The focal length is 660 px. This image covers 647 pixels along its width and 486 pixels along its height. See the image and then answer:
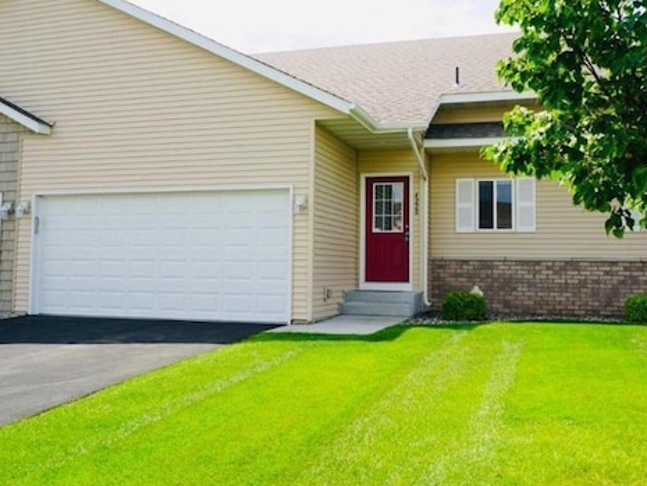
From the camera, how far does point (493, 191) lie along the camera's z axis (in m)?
13.2

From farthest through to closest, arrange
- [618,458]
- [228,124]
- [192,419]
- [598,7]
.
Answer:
[228,124]
[192,419]
[618,458]
[598,7]

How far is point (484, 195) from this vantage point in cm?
1328

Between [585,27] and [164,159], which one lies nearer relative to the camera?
[585,27]

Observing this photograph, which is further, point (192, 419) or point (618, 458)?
point (192, 419)

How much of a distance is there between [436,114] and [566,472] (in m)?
10.5

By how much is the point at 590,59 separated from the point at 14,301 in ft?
38.4

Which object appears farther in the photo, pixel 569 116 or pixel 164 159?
pixel 164 159

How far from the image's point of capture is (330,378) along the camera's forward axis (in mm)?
6518

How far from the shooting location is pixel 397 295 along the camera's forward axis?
12126 millimetres

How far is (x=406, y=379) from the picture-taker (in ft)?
21.3

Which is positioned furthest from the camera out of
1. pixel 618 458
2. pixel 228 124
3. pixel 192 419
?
pixel 228 124

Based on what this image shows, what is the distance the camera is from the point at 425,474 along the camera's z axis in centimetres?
398

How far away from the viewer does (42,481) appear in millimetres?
3925

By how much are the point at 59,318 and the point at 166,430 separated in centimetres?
786

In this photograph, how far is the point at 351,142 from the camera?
1242cm

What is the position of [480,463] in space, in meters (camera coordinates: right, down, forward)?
(0.99, 1.38, 4.12)

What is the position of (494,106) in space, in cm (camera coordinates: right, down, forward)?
(352, -280, 1333)

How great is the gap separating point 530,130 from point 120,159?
9.50m

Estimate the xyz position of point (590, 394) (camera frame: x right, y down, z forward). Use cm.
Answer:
(236, 134, 577)

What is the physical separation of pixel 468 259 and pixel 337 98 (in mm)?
4779

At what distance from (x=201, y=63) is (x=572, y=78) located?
9051mm

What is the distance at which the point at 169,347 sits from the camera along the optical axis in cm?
857
